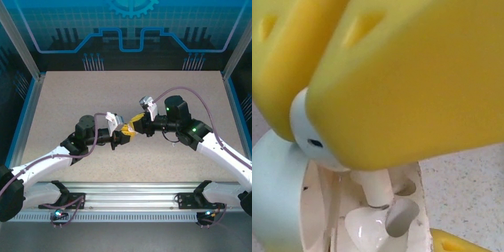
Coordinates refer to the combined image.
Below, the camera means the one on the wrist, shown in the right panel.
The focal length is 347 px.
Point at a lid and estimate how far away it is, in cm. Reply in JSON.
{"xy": [274, 206], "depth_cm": 5.8}
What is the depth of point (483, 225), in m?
0.407
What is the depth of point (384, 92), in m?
0.046
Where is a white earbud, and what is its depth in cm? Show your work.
Position in the image: (305, 128)
Opposite edges: (293, 100), (329, 169)
Size in the image = sqrt((329 - 293)^2 + (169 - 100)^2) = 78 px
Physical size ≈ 1.3 cm
Distance from the camera = focal length * physical size / size in the image = 347 * 1.3 / 78 = 5.8 cm
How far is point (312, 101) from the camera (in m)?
0.047
